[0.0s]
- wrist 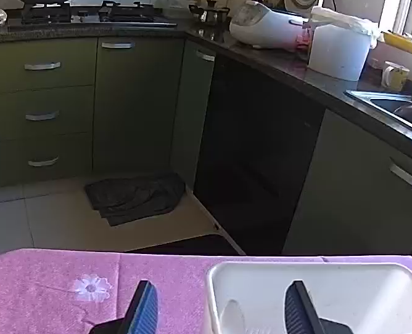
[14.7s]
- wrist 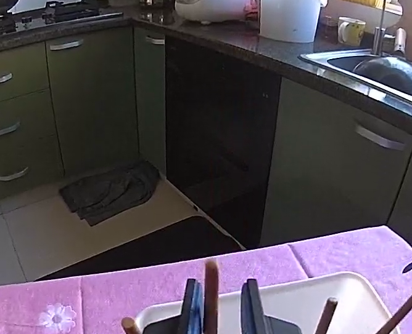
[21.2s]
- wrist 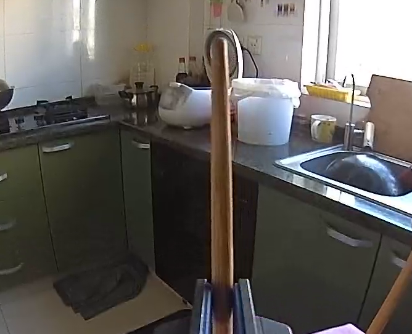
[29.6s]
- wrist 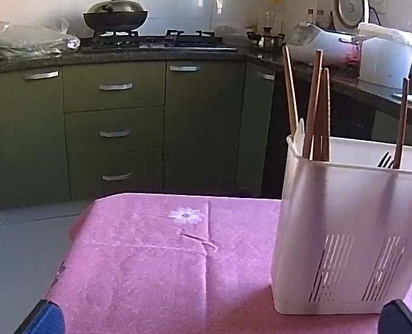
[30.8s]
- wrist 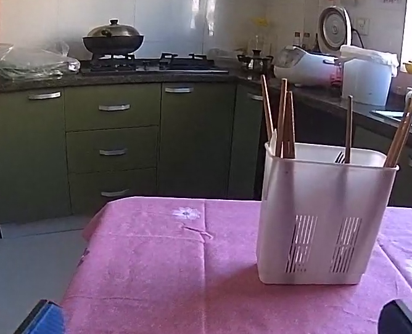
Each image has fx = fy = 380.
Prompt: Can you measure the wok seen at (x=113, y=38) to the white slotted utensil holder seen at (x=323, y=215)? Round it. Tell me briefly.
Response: Approximately 5 ft.

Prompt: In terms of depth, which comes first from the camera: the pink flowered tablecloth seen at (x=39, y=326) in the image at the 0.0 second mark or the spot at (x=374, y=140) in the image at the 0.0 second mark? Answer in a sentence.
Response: The pink flowered tablecloth seen at (x=39, y=326) in the image at the 0.0 second mark is the nearer one.

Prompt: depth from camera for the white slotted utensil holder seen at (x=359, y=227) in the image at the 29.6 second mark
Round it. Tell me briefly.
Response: 1 ft.

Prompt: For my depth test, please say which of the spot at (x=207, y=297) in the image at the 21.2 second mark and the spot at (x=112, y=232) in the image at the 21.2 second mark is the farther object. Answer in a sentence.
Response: My answer is the spot at (x=112, y=232) in the image at the 21.2 second mark.

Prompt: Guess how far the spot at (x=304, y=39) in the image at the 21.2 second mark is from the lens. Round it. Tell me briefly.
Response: 5 ft from the camera.

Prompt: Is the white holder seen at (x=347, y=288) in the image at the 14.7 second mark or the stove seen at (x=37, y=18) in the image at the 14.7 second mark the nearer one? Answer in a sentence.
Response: Pretty sure it's the white holder.

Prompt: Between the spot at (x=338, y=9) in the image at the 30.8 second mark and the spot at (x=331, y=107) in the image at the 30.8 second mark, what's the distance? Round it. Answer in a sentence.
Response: My estimate is 2 ft.

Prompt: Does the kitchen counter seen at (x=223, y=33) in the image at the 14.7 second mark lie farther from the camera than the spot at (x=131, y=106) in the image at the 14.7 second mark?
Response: No

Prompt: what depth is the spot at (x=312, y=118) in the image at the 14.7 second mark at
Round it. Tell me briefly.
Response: Roughly 3 ft from the viewpoint.

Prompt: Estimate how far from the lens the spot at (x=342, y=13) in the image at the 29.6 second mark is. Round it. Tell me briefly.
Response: Maybe 5 ft.

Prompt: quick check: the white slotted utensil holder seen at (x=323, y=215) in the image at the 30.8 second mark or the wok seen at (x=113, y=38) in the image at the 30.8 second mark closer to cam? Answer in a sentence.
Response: The white slotted utensil holder is the nearer one.

